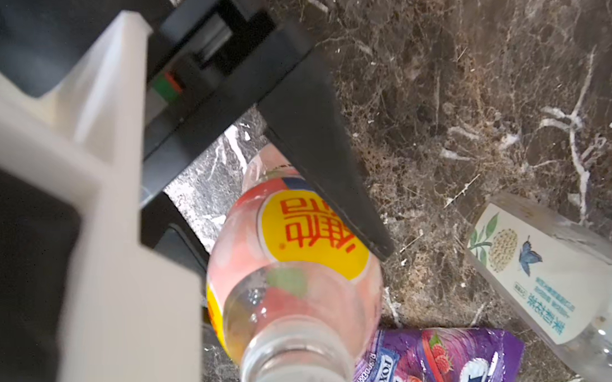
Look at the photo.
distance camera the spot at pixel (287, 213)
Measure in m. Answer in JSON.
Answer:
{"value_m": 0.131}
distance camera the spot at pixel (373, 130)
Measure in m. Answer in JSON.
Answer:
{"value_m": 0.280}
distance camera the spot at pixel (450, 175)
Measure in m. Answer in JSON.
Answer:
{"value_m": 0.292}
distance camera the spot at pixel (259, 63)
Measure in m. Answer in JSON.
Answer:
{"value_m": 0.097}
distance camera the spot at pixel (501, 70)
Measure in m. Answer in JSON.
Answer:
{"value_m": 0.273}
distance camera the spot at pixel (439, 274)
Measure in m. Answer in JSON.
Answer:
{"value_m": 0.315}
